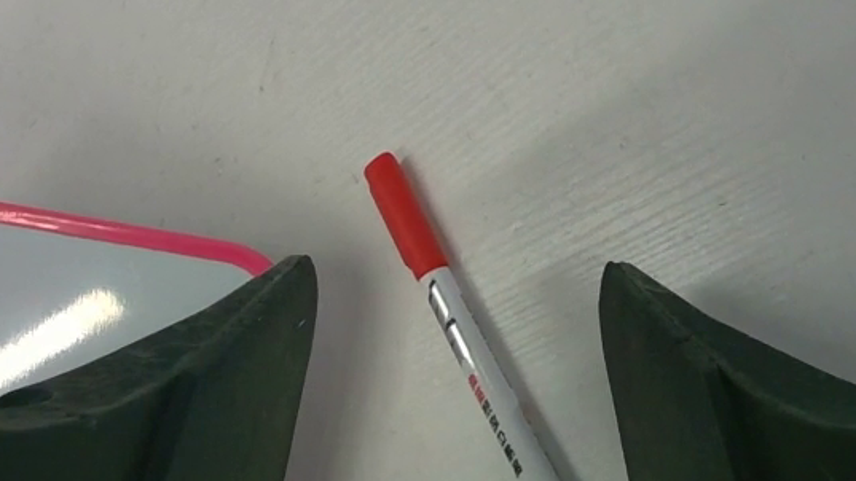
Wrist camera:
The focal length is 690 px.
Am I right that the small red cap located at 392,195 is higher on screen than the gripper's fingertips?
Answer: Yes.
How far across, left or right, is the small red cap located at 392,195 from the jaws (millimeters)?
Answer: Maybe 21 mm to the left.
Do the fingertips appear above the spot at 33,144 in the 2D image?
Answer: No.
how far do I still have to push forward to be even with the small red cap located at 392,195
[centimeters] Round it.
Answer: 6 cm along the approach axis.
